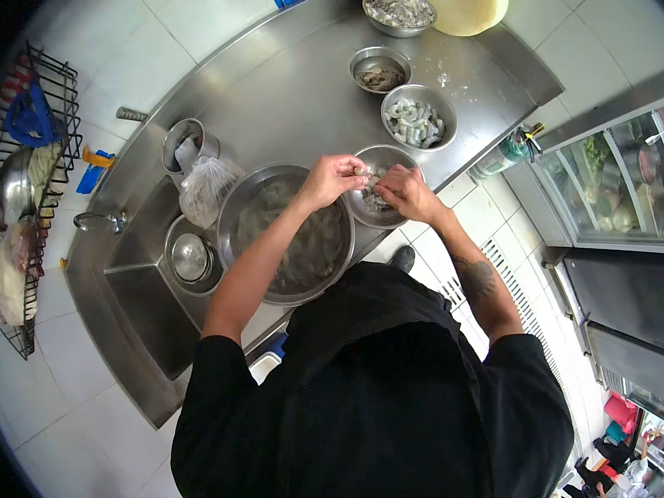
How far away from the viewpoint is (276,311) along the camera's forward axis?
0.659 m

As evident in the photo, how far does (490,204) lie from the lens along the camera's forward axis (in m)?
1.381

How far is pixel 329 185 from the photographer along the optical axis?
40.9cm

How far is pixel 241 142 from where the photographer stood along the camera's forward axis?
748 millimetres

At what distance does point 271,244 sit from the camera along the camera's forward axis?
40.2cm

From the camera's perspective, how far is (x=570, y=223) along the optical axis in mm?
1010

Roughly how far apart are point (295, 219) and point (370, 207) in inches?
10.38

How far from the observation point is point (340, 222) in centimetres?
57.1

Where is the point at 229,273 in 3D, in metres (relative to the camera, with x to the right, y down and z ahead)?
(-0.160, 0.037, 0.376)

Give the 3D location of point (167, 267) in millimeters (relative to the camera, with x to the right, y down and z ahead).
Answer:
(-715, 76, 947)

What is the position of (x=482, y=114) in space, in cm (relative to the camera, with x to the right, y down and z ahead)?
(43.8, -41.0, 59.2)

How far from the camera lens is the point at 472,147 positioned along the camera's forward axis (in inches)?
23.78

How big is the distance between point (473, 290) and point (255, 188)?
50.3 cm

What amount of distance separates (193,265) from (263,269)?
69.7cm

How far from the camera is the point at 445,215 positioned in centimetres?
41.4

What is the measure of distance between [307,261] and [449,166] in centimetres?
45.2

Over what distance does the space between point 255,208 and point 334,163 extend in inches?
10.37
